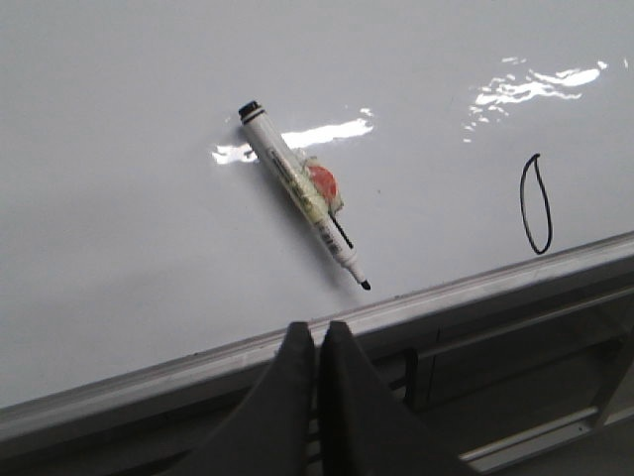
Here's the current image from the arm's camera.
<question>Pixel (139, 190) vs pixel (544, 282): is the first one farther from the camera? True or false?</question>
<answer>false</answer>
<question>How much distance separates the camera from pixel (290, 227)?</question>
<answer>approx. 0.312 m</answer>
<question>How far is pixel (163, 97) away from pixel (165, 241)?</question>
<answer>approx. 0.085 m</answer>
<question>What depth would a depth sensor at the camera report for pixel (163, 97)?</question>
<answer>approx. 0.287 m</answer>
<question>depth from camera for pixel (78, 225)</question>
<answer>approx. 0.282 m</answer>
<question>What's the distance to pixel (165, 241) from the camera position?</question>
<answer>approx. 0.294 m</answer>
